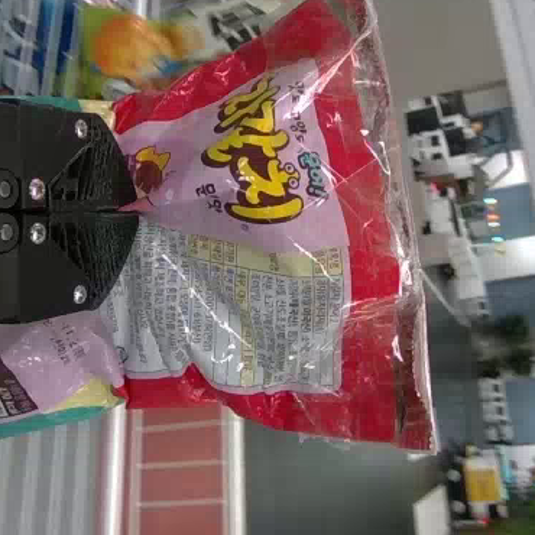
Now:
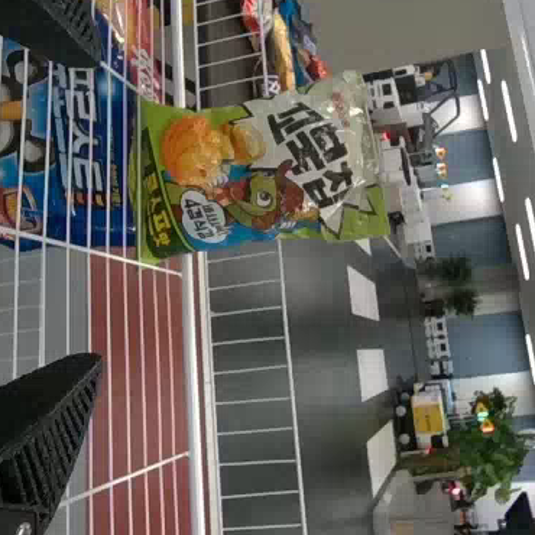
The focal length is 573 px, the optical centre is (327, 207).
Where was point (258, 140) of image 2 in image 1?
[192, 35]
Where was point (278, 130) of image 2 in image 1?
[214, 24]
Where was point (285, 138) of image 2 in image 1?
[221, 30]
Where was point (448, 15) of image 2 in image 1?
[481, 40]
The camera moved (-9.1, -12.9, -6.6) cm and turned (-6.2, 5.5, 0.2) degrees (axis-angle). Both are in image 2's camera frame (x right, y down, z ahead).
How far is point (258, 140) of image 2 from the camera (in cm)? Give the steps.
Same point in image 1: (192, 35)
Lens distortion: small
Corrected for the turn = (192, 35) rotated by (6.2, -5.5, -0.2) degrees = (125, -41)
Disparity in y = -41 − 140 = -181 px
Pixels from centre = -41 − 207 = -248 px
Depth = (focal length × move down − pixels from centre × move ahead) / disparity = (573 × (-12.9) − (-248) × (-6.6)) / (-181) = (-7391.7 − 1636.8) / (-181) = -9028.5 / (-181) = 49.9 cm
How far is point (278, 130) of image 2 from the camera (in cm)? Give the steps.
Same point in image 1: (214, 24)
Lens distortion: small
Corrected for the turn = (214, 24) rotated by (6.2, -5.5, -0.2) degrees = (149, -52)
Disparity in y = -52 − 130 = -182 px
Pixels from centre = -52 − 207 = -259 px
Depth = (focal length × move down − pixels from centre × move ahead) / disparity = (573 × (-12.9) − (-259) × (-6.6)) / (-182) = (-7391.7 − 1709.4) / (-182) = -9101.1 / (-182) = 50.0 cm
